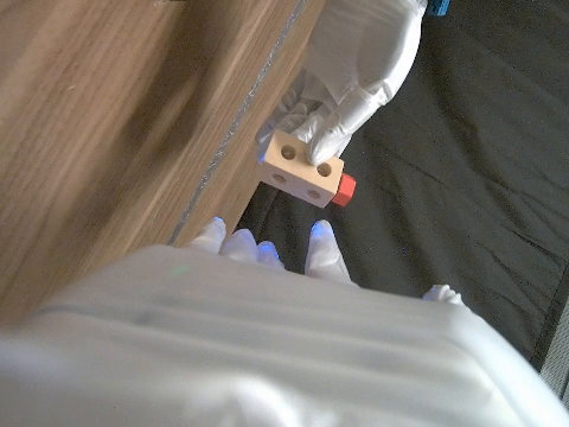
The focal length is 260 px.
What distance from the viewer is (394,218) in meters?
0.659

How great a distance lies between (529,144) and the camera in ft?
2.157

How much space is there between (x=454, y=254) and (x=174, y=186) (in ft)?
2.135

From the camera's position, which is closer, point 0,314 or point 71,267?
point 0,314

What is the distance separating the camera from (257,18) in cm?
35.9

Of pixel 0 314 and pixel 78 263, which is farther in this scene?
pixel 78 263

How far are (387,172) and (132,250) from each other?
0.587 m

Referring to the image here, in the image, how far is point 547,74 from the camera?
676mm

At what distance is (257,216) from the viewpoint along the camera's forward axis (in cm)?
67.1

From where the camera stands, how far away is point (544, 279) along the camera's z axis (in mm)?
608

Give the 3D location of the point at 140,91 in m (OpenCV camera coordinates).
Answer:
(-0.127, -0.100, 0.253)

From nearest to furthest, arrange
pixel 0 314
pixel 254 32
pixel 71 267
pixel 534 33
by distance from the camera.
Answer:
pixel 0 314, pixel 71 267, pixel 254 32, pixel 534 33

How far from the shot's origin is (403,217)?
65.7 centimetres

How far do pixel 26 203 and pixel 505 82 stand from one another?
3.228ft

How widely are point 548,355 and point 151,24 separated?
95.3cm

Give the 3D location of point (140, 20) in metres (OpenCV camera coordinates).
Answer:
(-0.112, -0.140, 0.224)

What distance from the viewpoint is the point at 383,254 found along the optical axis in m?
0.646

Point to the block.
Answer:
[302,170]
